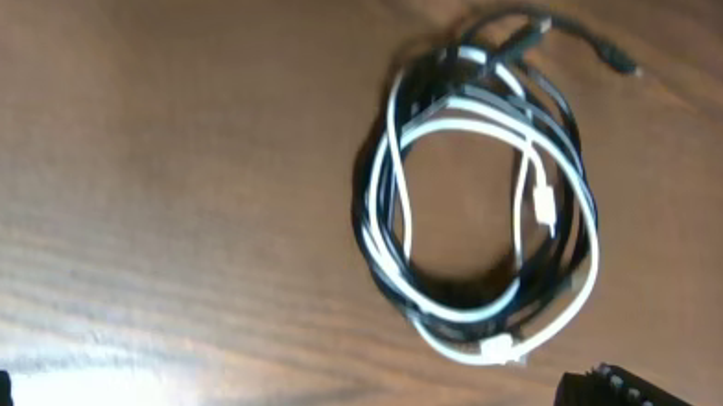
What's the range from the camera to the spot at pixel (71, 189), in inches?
9.6 in.
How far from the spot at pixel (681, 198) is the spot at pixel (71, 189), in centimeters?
33.6 cm.
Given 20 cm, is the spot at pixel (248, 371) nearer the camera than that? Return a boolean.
False
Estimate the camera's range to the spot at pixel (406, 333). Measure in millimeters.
311 mm.
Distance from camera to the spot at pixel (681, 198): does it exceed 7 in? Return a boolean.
True
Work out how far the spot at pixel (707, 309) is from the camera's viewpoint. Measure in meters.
0.387 m.
